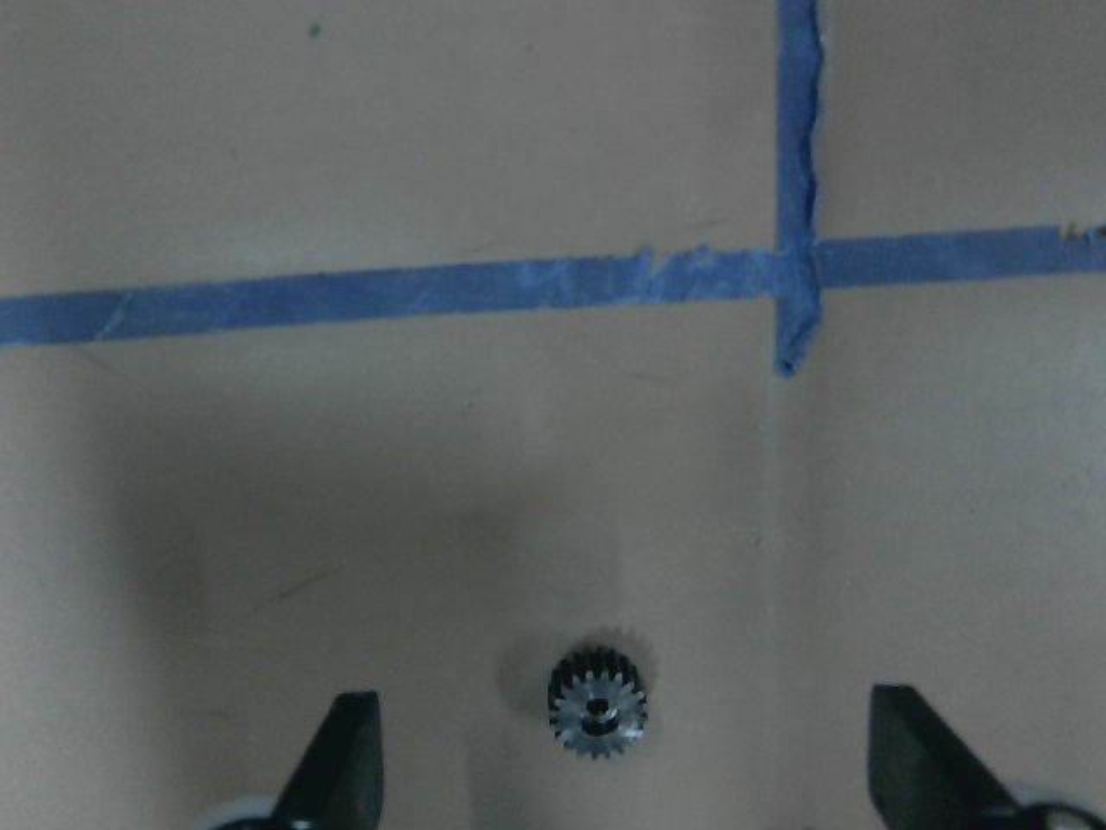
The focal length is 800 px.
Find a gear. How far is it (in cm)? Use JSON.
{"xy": [597, 695], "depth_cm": 17.6}
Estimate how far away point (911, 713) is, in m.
0.132
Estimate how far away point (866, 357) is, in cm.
16.8
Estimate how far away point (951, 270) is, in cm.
16.5
